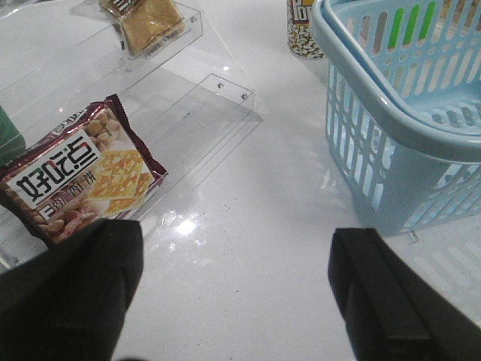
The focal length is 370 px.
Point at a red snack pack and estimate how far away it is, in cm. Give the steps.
Pixel: (91, 171)
Opposite edges: (19, 218), (139, 139)
Size in the image = √((139 - 19)² + (218 - 139)²) = 144 px
True size ≈ 13.8 cm
Distance = focal length · true size / size in the image = 370 · 13.8 / 144 = 35.5 cm
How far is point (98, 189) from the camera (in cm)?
37.9
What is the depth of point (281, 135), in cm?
50.2
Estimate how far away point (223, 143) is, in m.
0.500
